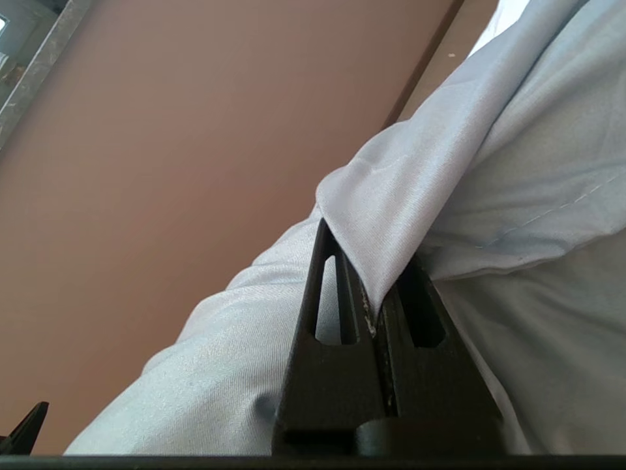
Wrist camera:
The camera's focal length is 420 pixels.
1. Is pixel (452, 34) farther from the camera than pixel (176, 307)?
yes
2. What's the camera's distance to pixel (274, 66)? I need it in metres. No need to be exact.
It's 1.4 m away.
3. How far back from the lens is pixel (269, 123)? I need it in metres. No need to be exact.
About 1.4 m.
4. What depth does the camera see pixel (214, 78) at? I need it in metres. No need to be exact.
About 1.3 m.
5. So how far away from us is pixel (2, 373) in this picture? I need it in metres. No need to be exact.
1.2 m.
